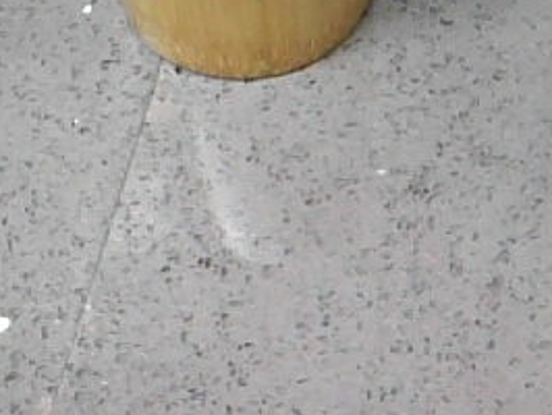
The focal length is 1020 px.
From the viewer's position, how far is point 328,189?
0.961ft

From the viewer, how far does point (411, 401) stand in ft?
0.854

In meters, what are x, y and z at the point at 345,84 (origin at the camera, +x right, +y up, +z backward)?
(0.021, 0.037, -0.311)

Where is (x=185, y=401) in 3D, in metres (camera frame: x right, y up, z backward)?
(-0.023, -0.050, -0.265)

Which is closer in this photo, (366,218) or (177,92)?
(366,218)

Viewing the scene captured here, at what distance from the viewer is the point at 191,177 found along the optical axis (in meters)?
0.298

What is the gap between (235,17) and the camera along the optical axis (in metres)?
0.288

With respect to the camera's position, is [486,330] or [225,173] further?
[225,173]

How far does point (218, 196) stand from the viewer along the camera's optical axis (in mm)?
294

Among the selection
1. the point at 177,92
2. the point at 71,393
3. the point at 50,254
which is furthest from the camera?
the point at 177,92

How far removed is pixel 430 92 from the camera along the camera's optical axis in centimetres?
30.7

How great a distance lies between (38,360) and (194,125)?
0.270 ft

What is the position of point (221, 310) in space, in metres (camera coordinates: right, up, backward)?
(-0.015, -0.028, -0.276)

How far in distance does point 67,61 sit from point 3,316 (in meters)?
0.086

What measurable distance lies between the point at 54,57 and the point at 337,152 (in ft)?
0.308

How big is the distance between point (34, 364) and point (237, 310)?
55 millimetres

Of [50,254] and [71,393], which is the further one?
[50,254]

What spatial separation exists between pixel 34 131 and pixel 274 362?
10.3 cm

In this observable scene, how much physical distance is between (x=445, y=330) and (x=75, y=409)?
9.9cm

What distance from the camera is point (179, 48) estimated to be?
30.7cm

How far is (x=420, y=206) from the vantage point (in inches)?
11.34

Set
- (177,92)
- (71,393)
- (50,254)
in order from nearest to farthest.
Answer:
1. (71,393)
2. (50,254)
3. (177,92)

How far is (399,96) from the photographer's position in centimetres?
30.7
